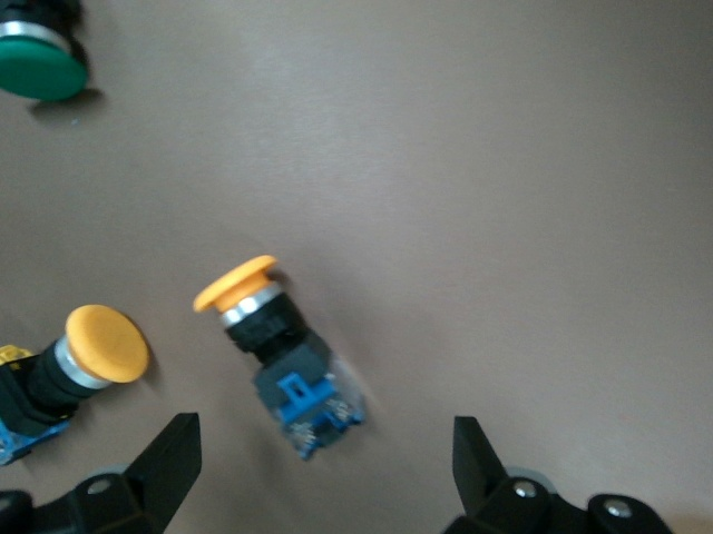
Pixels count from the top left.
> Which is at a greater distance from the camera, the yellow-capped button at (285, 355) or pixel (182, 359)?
pixel (182, 359)
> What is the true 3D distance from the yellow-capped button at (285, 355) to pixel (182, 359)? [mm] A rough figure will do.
65
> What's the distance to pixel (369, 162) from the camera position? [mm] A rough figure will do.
202
